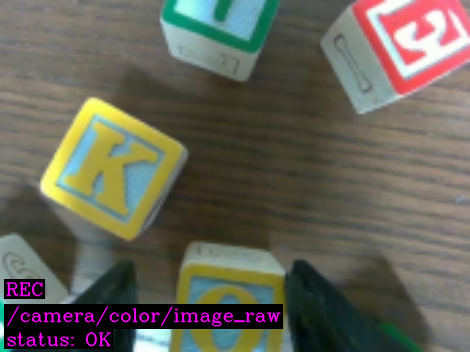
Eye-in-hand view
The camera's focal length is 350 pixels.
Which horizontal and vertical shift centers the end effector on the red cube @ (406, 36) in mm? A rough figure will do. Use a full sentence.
Aligning the claw with the red cube @ (406, 36) in the gripper's own frame takes 57mm right and 59mm up.
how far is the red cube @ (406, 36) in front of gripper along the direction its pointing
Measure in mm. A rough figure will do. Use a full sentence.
The forward offset of the red cube @ (406, 36) from the gripper's fingertips along the gripper's axis is 33mm.
